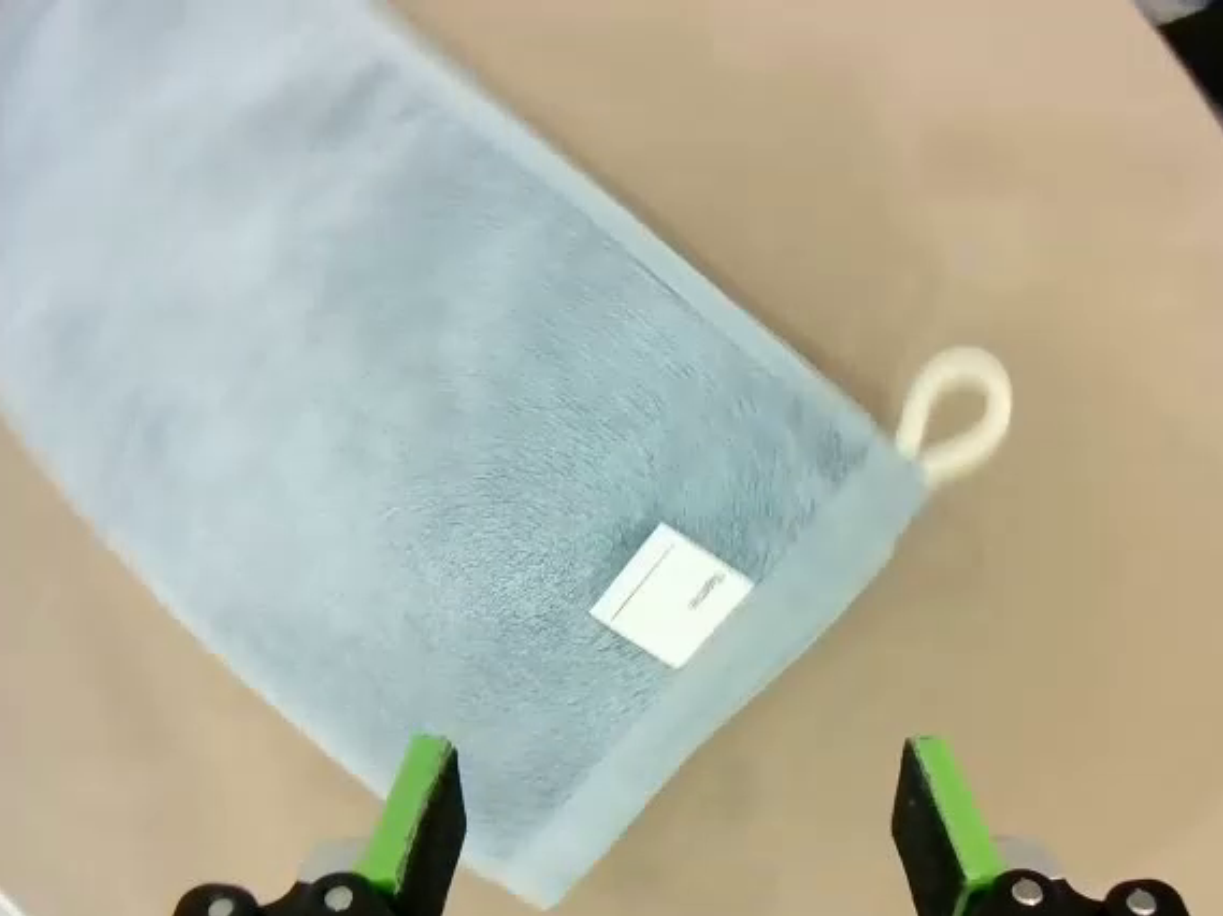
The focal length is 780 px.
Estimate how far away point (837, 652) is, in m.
0.22
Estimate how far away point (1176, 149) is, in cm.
18.1
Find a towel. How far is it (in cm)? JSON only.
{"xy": [398, 409], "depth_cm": 19.6}
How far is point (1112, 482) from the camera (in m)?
0.21
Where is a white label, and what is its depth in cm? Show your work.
Pixel: (671, 594)
Opposite edges: (634, 645), (708, 552)
Size in the image = √((708 - 634)² + (645 - 552)²) = 119 px
Physical size ≈ 3.3 cm
Depth = focal length × physical size / size in the image = 780 × 3.3 / 119 = 21.6 cm
